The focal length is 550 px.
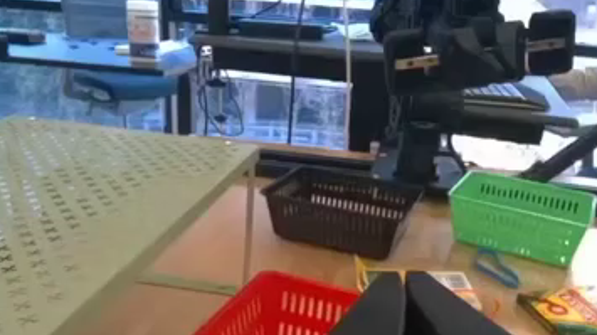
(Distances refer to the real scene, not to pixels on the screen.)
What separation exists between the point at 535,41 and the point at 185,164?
14.52 inches

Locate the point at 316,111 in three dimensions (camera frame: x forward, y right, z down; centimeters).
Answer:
(278.8, 10.1, -27.7)

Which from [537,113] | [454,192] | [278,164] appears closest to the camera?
[454,192]

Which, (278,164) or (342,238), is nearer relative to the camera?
(342,238)

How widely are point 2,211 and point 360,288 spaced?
302mm

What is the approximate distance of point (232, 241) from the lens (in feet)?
1.921

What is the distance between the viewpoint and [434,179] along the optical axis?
2.446 feet

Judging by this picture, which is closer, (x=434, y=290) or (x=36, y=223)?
(x=434, y=290)

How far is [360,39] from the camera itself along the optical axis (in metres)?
1.169

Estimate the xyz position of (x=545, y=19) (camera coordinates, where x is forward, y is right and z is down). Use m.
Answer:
(0.524, 0.244, -0.146)

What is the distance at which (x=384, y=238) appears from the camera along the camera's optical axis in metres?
0.538

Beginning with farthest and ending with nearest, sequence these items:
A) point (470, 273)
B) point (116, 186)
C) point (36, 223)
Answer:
point (470, 273) → point (116, 186) → point (36, 223)

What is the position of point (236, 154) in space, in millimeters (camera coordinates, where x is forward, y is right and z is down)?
(419, -46, -10)

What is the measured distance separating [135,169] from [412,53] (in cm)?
29.0

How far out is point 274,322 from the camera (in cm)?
40.7

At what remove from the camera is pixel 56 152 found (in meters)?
0.398

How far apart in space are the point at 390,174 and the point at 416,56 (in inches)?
10.37

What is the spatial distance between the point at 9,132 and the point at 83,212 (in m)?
0.185

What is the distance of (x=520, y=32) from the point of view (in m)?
0.507

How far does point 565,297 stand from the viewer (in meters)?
0.474

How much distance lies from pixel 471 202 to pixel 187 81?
1.953 metres

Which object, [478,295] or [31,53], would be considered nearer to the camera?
[478,295]

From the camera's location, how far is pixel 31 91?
3063 mm
